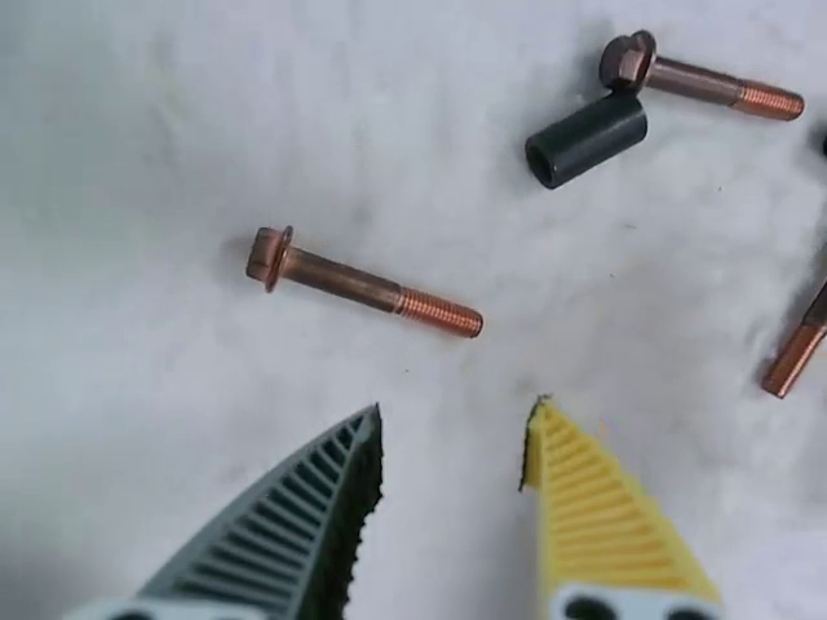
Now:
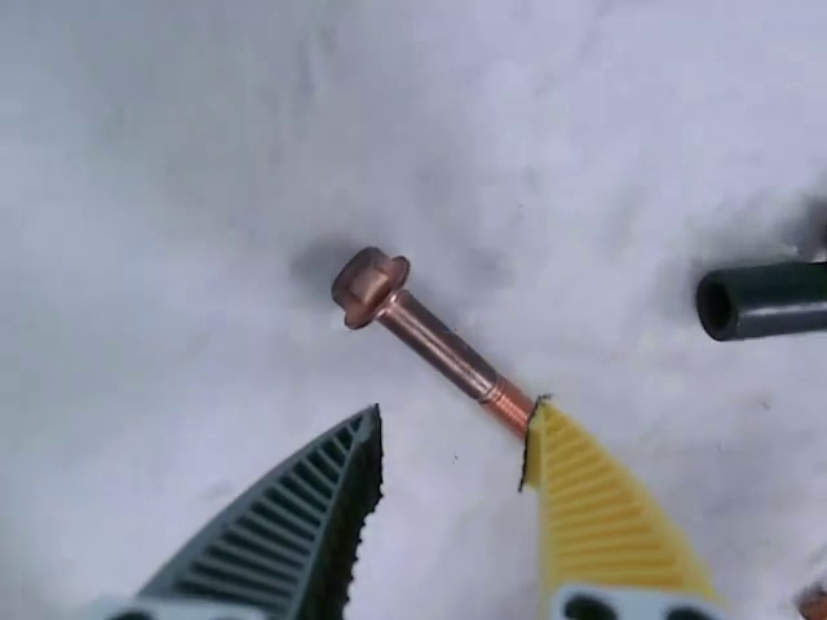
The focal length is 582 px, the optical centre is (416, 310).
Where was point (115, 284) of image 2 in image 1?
[107, 348]
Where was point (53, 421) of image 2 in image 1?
[102, 478]
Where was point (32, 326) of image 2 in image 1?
[58, 405]
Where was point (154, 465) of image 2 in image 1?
[193, 484]
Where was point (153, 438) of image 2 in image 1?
[183, 461]
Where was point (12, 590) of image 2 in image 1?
out of view
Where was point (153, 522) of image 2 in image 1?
hidden
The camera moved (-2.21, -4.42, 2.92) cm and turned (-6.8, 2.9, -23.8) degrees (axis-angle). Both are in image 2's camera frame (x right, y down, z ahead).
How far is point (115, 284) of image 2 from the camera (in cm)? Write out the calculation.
Same point in image 1: (107, 348)
Lens distortion: small
Without the rotation = (107, 348) rotated by (6.8, -2.9, 23.8) degrees = (91, 141)
Parallax in y = 141 - 284 = -143 px
Pixels from centre = 141 - 310 = -169 px
Depth = (focal length * move down - pixels from centre * move ahead) / parallax = (582 * (-4.42) - (-169) * 2.92) / (-143) = (-2572.44 - (-493.48)) / (-143) = -2078.96 / (-143) = 14.5 cm
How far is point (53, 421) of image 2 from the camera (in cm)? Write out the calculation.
Same point in image 1: (102, 478)
Lens distortion: small
Without the rotation = (102, 478) rotated by (6.8, -2.9, 23.8) degrees = (40, 263)
Parallax in y = 263 - 421 = -158 px
Pixels from centre = 263 - 310 = -47 px
Depth = (focal length * move down - pixels from centre * move ahead) / parallax = (582 * (-4.42) - (-47) * 2.92) / (-158) = (-2572.44 - (-137.24)) / (-158) = -2435.2 / (-158) = 15.4 cm
